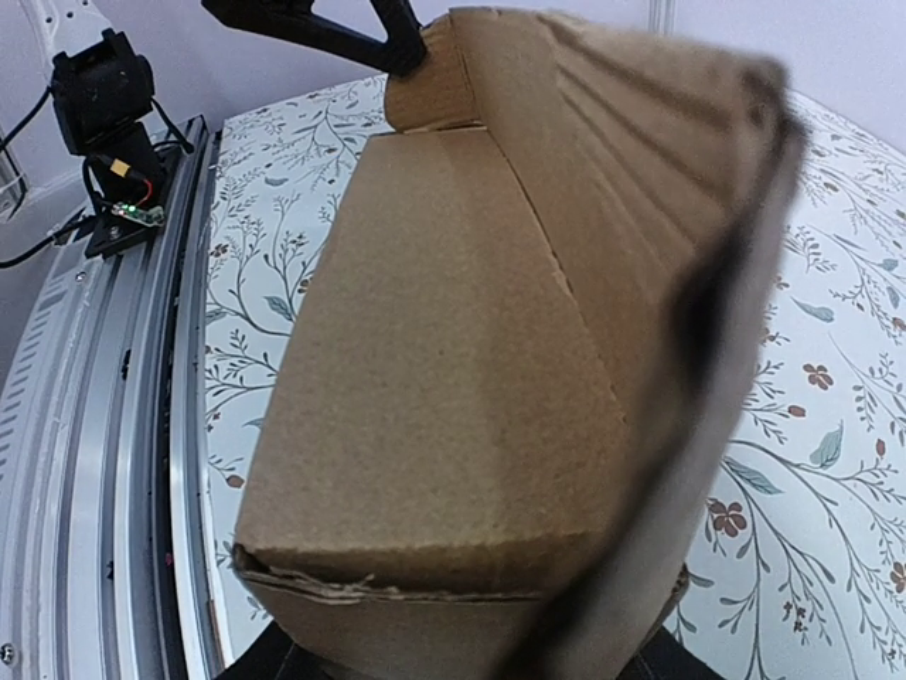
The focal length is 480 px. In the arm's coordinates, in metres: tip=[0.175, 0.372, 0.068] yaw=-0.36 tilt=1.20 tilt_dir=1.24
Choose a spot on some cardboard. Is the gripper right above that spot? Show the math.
Cardboard: at (555, 244)
Where the gripper would land: (460, 586)
Offset right in the picture: about 0.023 m
Offset up in the picture: about 0.049 m
Picture right, in the arm's axes = (cos(yaw), sin(yaw)) = (cos(-0.36), sin(-0.36)) = (0.936, -0.352)
Picture up, in the arm's axes = (-sin(yaw), cos(yaw)) = (0.352, 0.936)
Move = offset right * picture right + offset up * picture up = 0.023 * (0.936, -0.352) + 0.049 * (0.352, 0.936) = (0.039, 0.038) m
Goal = tip + move = (0.175, 0.372) + (0.039, 0.038) = (0.214, 0.410) m
Distance to move = sqrt(0.039^2 + 0.038^2) = 0.054 m
Lined up (within 0.02 m)? 0.054 >= 0.02, so no
